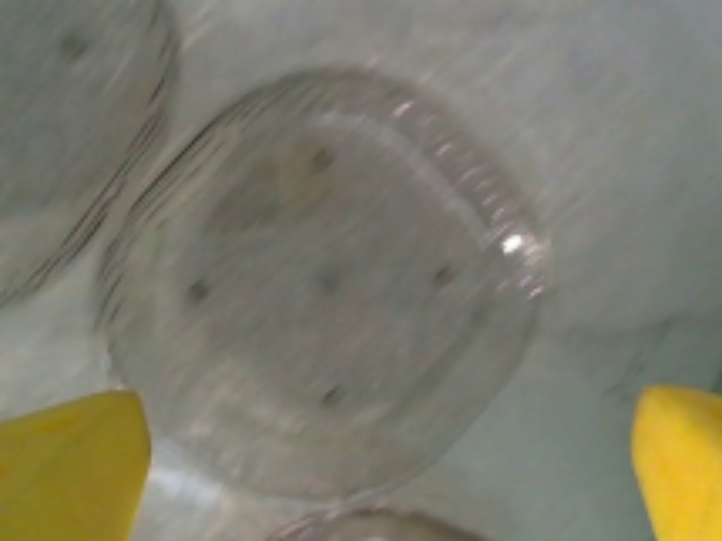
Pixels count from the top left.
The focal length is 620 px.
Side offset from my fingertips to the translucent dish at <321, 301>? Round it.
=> 1 in left, approximately.
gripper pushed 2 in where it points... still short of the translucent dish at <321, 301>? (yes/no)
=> Yes
